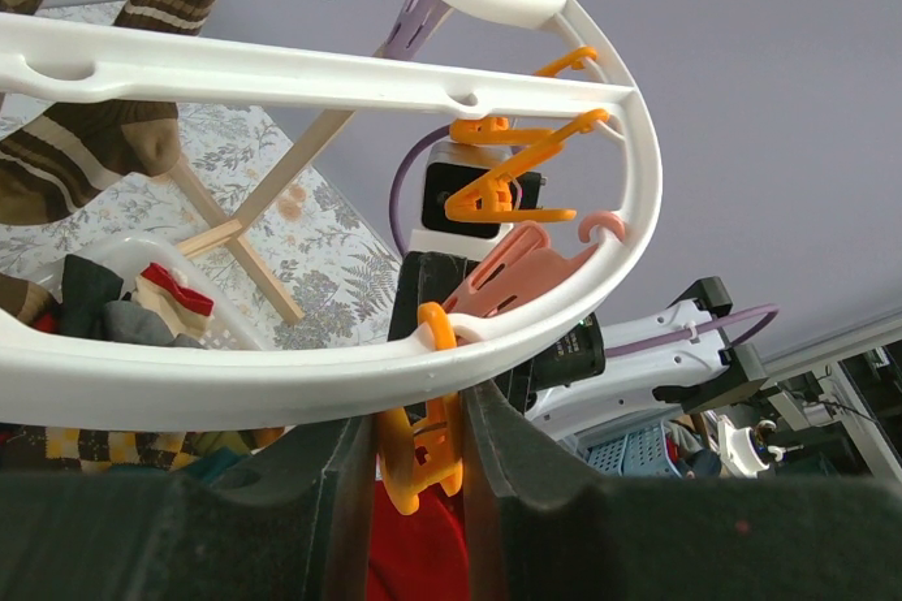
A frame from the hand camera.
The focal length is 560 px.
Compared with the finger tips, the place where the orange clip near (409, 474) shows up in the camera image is lower.
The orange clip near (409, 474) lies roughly 3.6 centimetres from the fingertips.
